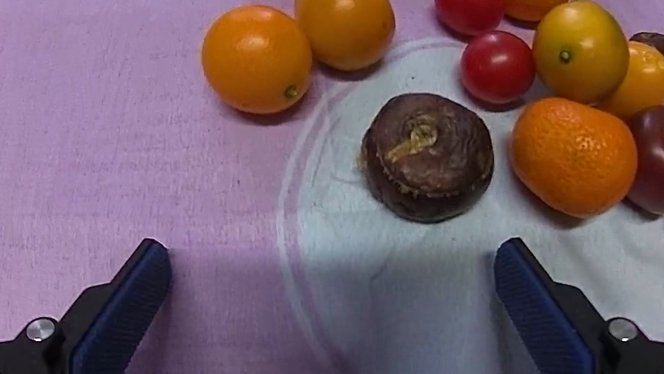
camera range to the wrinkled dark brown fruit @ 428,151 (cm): 11.9
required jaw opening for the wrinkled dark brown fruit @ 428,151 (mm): 40
